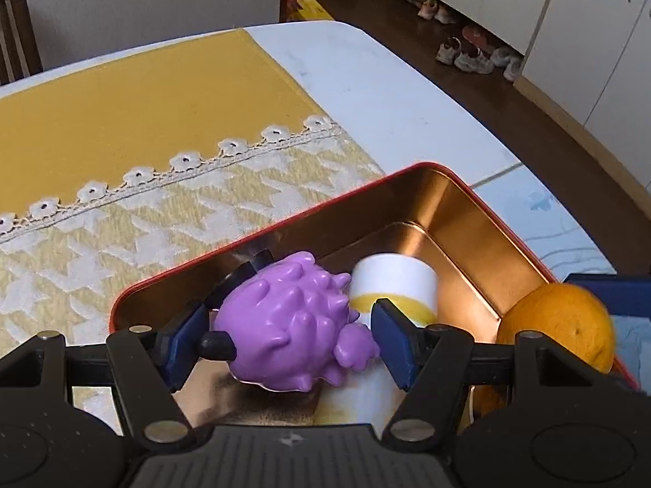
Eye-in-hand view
In the real world, how wide is the purple spiky toy located at <289, 323>? A rough figure will do. Answer: ~4 cm
between the yellow patterned cloth located at <133, 240> and the purple spiky toy located at <289, 323> which is further from camera Answer: the yellow patterned cloth
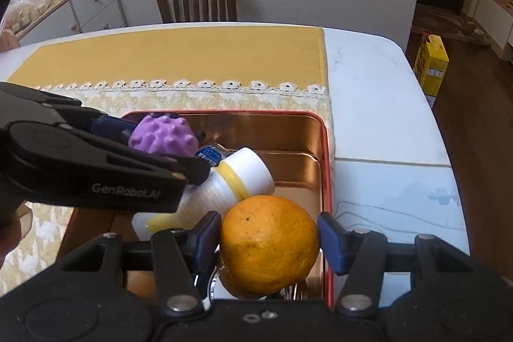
In the real world, how wide is the round orange fruit located at <268, 239>? A rough figure will do. Answer: ~4 cm
between the white cap located at <253, 172> and the round orange fruit located at <268, 239> which is further from camera Answer: the white cap
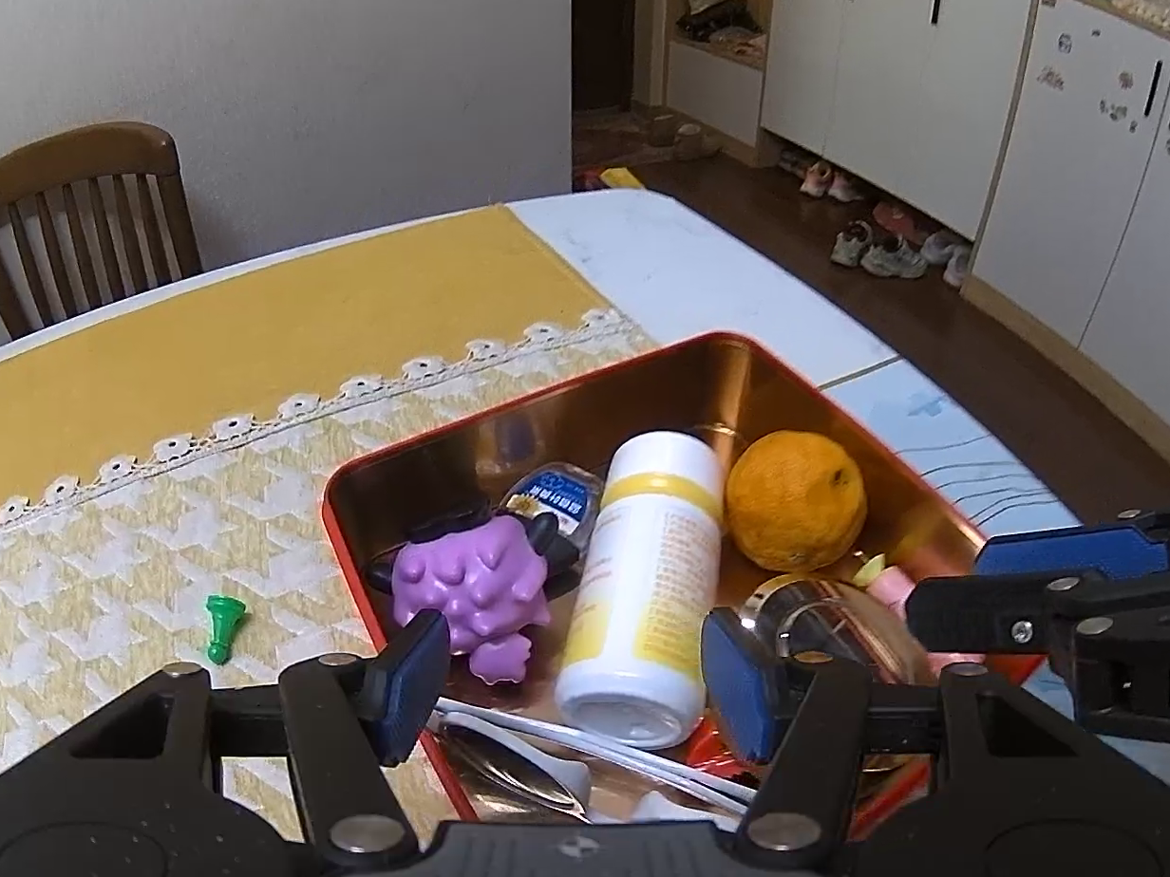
In the real world, how wide is the white bottle located at <629, 681>? A rough figure will do. Answer: ~4 cm
